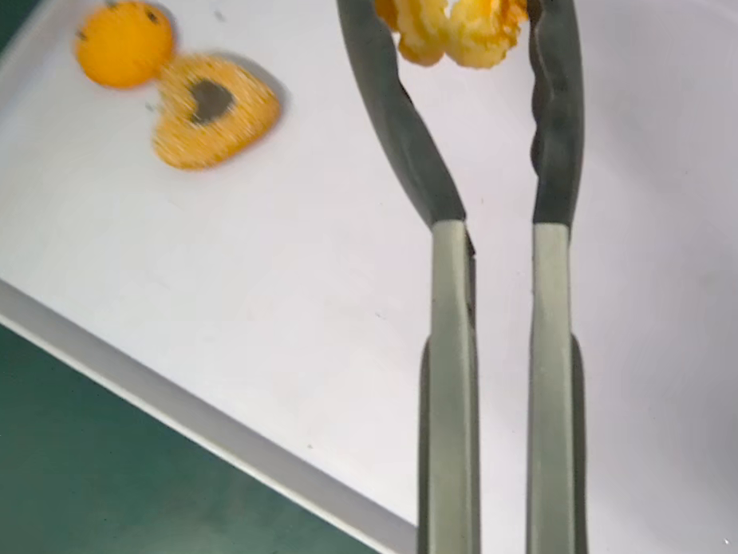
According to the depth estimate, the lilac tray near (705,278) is 20 cm from the camera.
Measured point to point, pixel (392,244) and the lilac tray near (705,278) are 13 cm apart.
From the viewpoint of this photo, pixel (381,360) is 22 cm away.
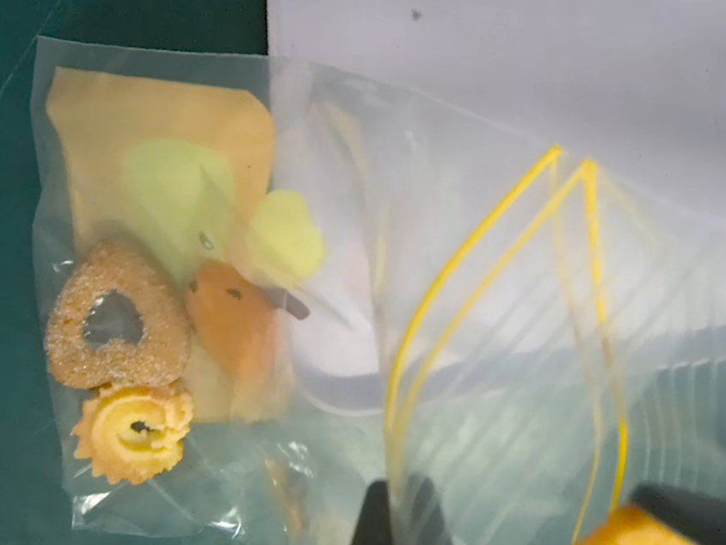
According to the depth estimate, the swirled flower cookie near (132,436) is 21 cm from the camera.
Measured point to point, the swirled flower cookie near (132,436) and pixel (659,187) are 24 cm apart.
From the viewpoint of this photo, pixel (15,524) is 24 cm away.
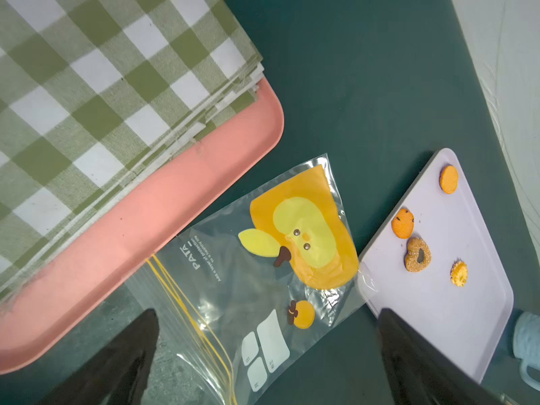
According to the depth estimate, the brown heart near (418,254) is 34 cm from the camera.
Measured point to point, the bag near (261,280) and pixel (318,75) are 23 cm apart.
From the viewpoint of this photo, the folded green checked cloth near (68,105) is 15 cm away.
